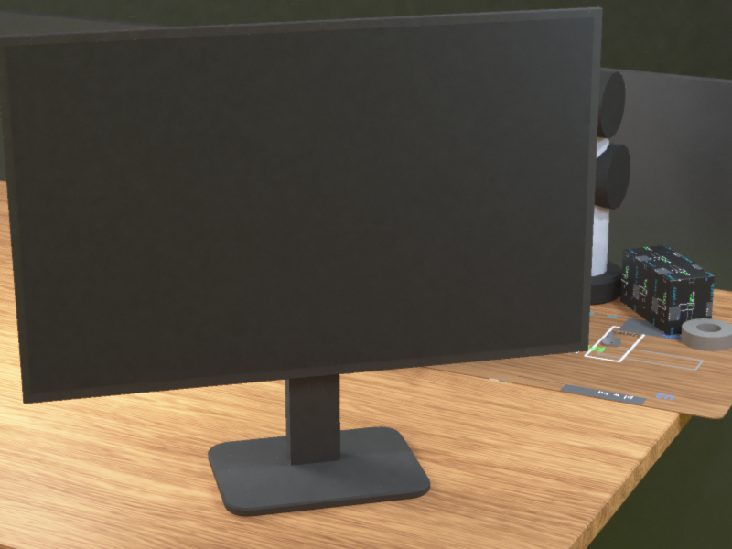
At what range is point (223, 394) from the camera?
2.04 m

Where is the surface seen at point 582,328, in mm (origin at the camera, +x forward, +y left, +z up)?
(1848, -236, -58)

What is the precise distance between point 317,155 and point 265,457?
1.159 feet

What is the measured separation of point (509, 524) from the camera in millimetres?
1719

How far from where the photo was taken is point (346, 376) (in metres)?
2.09

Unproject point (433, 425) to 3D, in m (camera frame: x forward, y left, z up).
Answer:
(1.953, -0.078, -0.174)

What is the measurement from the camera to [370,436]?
1.90m

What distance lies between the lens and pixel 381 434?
6.252 ft

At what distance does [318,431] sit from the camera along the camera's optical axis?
1824 millimetres

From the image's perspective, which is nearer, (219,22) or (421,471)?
(421,471)

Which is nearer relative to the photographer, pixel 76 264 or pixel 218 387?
pixel 76 264

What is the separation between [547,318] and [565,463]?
0.531 ft

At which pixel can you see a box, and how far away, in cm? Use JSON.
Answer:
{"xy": [665, 287], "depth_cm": 220.5}

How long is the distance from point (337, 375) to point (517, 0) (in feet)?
13.08

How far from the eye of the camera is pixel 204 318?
1742mm

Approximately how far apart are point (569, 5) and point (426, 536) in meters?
4.23

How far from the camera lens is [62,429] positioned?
6.382ft

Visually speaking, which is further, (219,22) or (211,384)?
(219,22)
